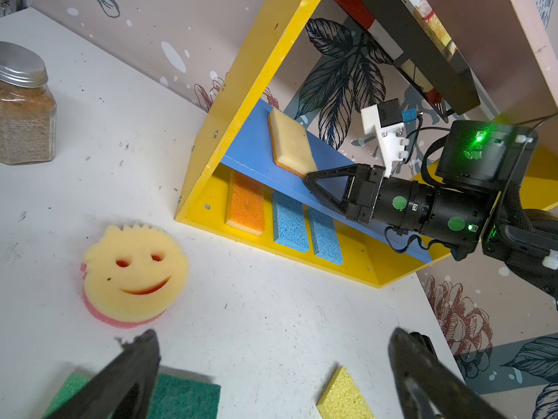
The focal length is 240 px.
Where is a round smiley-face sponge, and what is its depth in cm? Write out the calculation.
Pixel: (135, 265)
Endpoints: (96, 243), (166, 307)
Apparent size = sqrt((166 - 96)^2 + (307 - 243)^2) = 95 px
Physical size ≈ 9.7 cm
Depth = focal length * physical size / apparent size = 240 * 9.7 / 95 = 24.5 cm
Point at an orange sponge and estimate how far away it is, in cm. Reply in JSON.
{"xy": [244, 214], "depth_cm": 40.9}
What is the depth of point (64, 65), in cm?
39.5
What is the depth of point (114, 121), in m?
0.393
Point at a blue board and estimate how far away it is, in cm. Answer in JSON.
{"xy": [247, 157], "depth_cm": 30.5}
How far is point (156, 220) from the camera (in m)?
0.342
